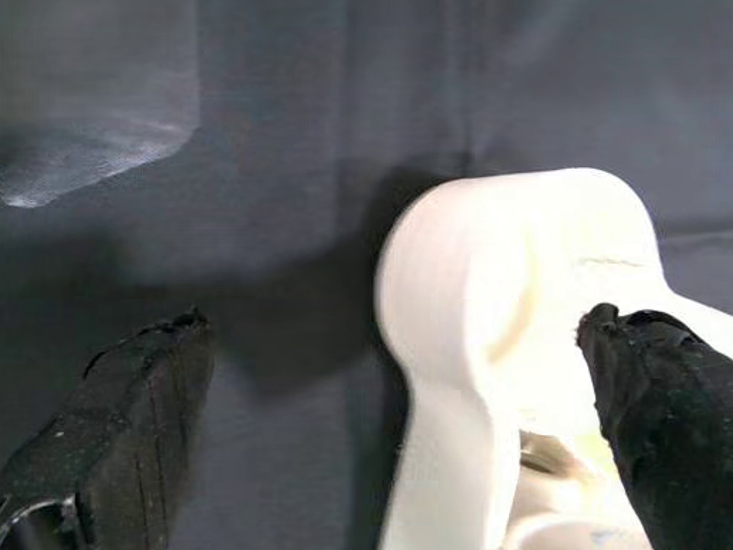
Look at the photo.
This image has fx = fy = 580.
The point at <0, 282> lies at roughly 11.9 centimeters from the camera.
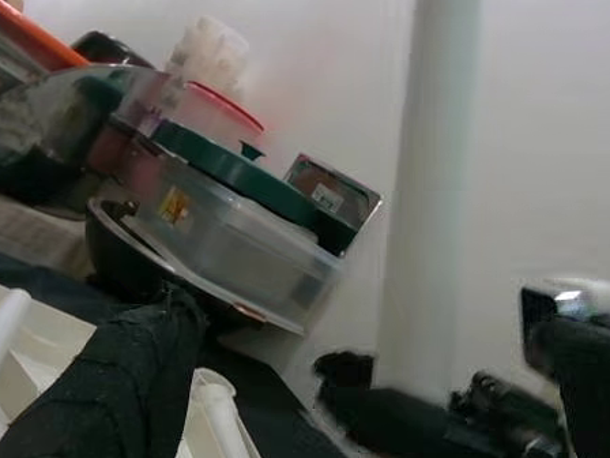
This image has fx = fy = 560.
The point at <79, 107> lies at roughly 107.4 centimeters from the camera.
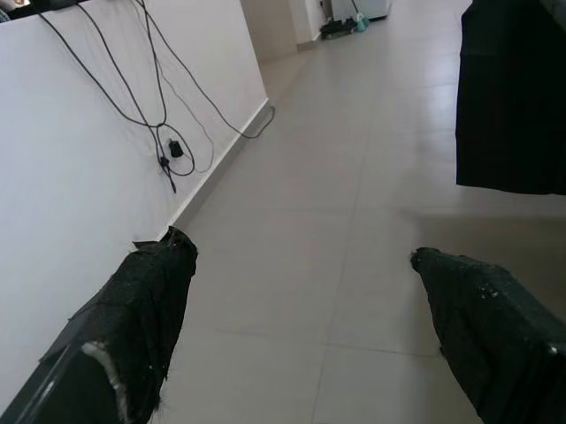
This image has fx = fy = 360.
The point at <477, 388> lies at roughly 7.6 centimeters from the camera.
